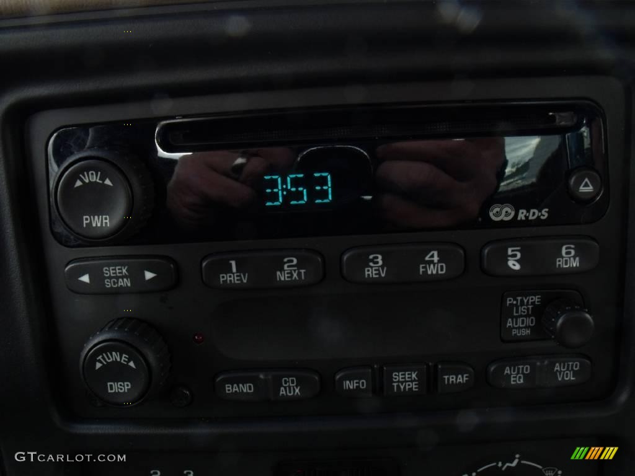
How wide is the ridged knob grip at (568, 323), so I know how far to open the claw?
17 mm
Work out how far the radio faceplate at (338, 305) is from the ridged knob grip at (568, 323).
73 mm
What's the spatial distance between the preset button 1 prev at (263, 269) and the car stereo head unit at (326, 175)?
37 mm
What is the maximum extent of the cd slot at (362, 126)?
135 mm
